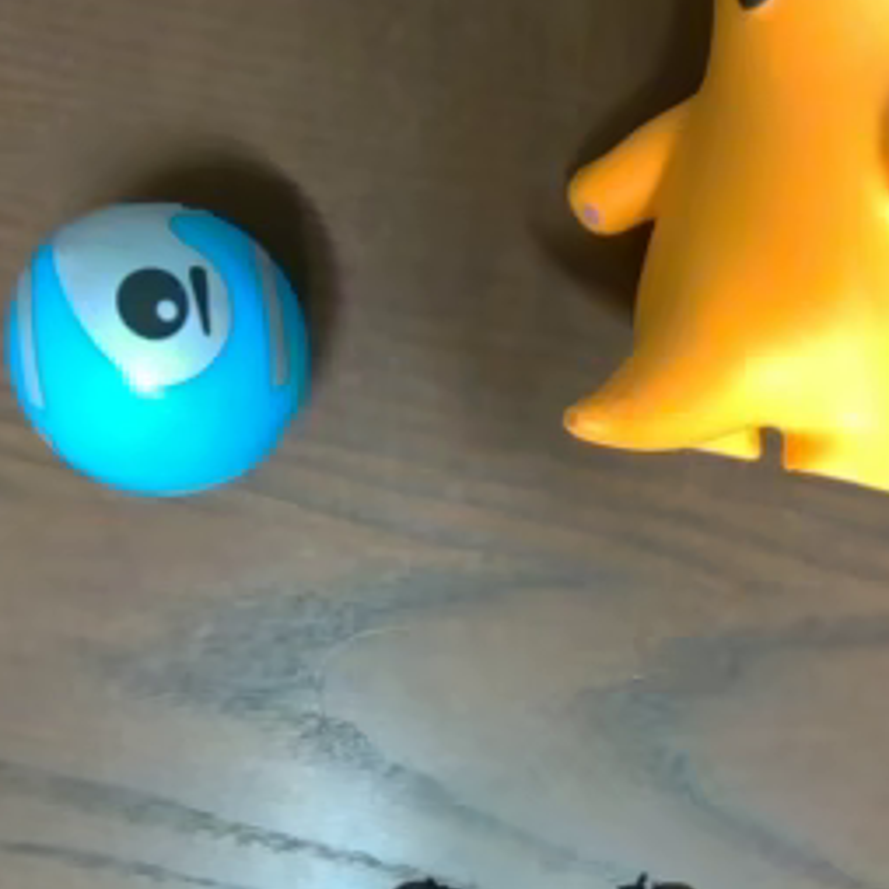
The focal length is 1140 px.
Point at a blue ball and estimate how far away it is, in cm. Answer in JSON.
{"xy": [159, 351], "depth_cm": 20.8}
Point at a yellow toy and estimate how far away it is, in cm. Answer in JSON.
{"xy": [813, 187], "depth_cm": 20.8}
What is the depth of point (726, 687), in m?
0.28
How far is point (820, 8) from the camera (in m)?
0.21
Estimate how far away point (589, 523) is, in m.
0.27
